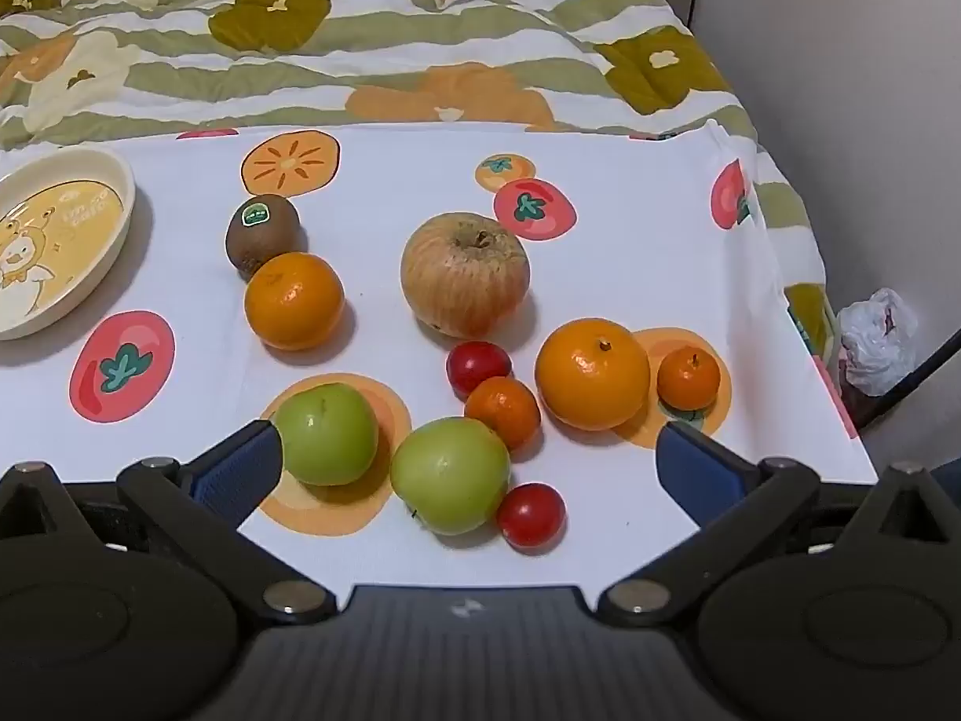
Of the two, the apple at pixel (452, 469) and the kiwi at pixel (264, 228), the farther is the kiwi.
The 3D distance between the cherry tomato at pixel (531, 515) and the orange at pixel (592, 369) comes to 8 cm.
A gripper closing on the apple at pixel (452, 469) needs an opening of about 5 cm.
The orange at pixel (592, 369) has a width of 6 cm.
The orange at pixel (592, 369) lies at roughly 29 cm from the camera.
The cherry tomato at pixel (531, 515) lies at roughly 26 cm from the camera.
